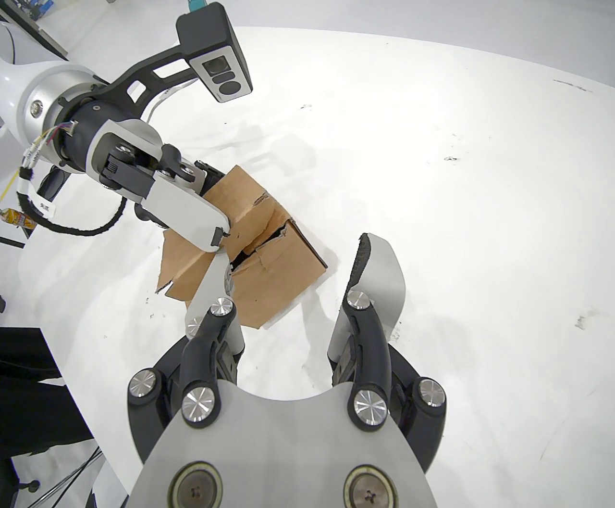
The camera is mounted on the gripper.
Distance between the surface at (x=360, y=318) and the surface at (x=432, y=64) please 12.3in
How far is the surface at (x=516, y=394) located from the surface at (x=435, y=400)? 5.8in
How much larger is the depth of the surface at (x=505, y=40) than that of the surface at (x=516, y=394)? 3.2in
Let me know the depth of the surface at (x=300, y=119). 10.9in
Need depth of the surface at (x=505, y=93) from the camera. 8.0in
Please give distance of the surface at (x=300, y=119) from the surface at (x=505, y=40). 9.9in
Could you estimate how far the surface at (x=360, y=318) is from the camera? 3.0in
Say whether the surface at (x=435, y=400) is located less than 5in from the camera that shot this. Return a boolean. true
